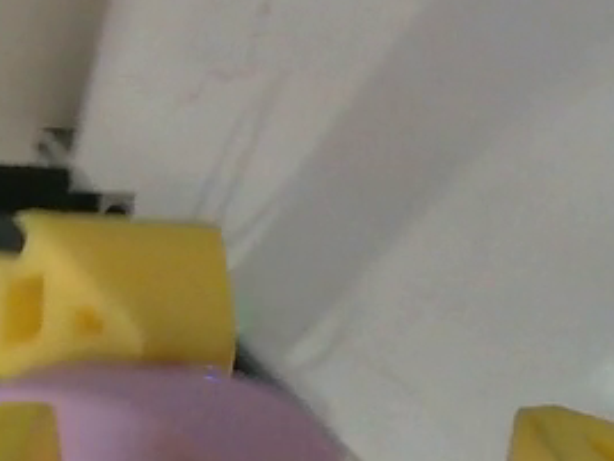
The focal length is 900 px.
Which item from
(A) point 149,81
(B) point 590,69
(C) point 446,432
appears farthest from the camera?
(A) point 149,81

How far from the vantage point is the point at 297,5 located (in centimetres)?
52.1

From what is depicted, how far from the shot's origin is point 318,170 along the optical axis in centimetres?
51.0

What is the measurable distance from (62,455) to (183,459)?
0.052ft

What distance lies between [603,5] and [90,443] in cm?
32.5

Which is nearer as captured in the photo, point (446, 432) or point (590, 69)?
point (590, 69)

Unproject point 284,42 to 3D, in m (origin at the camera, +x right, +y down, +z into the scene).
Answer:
(-0.014, -0.114, 0.532)

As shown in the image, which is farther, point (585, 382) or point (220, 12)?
point (220, 12)

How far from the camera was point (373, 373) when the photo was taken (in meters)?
0.481

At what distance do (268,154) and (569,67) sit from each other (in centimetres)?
21.3

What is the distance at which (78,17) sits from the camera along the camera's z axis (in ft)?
2.477

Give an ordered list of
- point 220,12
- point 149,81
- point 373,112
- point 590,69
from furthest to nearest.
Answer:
point 149,81, point 220,12, point 373,112, point 590,69

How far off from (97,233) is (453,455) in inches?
13.35

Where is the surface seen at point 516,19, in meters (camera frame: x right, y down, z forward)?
(0.096, -0.096, 0.404)

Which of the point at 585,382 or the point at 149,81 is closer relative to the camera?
the point at 585,382

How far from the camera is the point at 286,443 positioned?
0.365 ft

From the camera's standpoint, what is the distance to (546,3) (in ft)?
1.285

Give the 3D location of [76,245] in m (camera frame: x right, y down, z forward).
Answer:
(-0.034, 0.002, 0.131)

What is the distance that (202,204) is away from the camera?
601 mm

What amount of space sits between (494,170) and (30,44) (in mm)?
475

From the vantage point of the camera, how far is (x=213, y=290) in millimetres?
138

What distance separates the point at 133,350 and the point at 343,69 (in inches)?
15.09

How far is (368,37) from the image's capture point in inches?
18.76
